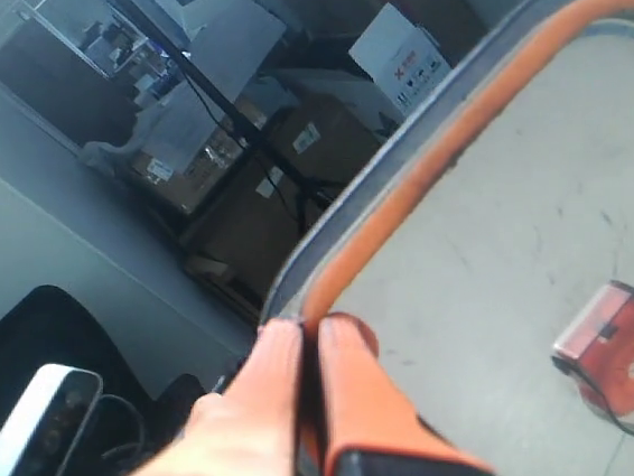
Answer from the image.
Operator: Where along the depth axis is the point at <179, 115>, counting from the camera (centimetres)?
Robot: ~186.5 cm.
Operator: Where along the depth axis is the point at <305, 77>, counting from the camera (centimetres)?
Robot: ~200.1 cm.
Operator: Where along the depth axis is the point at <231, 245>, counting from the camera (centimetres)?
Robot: ~189.2 cm.
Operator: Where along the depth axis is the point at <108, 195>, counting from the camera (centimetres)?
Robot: ~206.7 cm.
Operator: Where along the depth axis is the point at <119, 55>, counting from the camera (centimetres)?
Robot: ~251.2 cm.
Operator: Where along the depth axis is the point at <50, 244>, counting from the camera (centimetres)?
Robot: ~141.4 cm.
